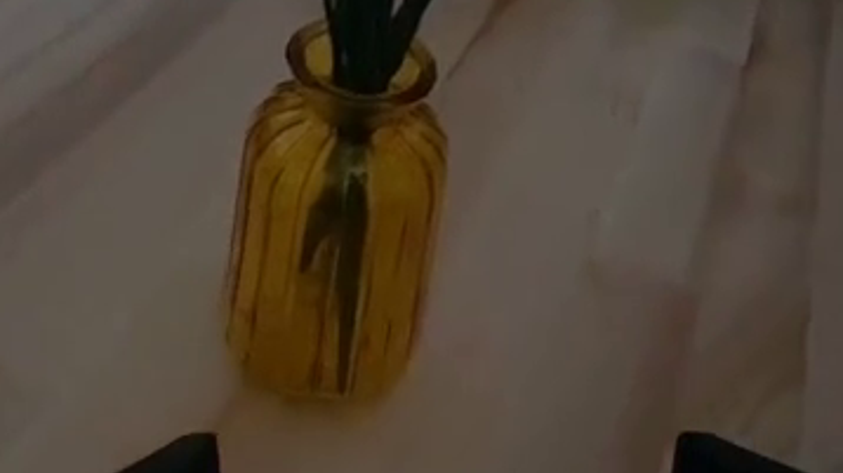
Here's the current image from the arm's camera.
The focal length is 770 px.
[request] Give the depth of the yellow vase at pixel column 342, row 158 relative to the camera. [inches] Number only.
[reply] 7.7
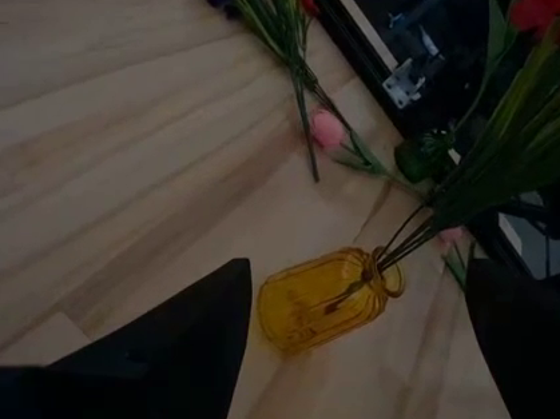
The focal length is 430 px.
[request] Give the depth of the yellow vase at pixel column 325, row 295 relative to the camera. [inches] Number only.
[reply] 12.2
